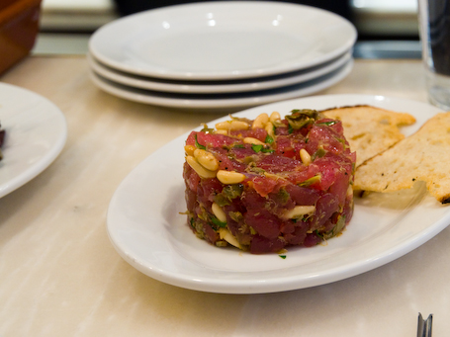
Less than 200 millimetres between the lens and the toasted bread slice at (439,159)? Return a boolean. false
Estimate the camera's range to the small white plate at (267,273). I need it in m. about 0.349 metres
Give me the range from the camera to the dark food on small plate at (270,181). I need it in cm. about 36.0 centimetres
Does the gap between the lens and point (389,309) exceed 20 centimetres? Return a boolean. true
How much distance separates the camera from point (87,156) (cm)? about 49.3 centimetres
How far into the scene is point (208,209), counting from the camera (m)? about 0.382 metres
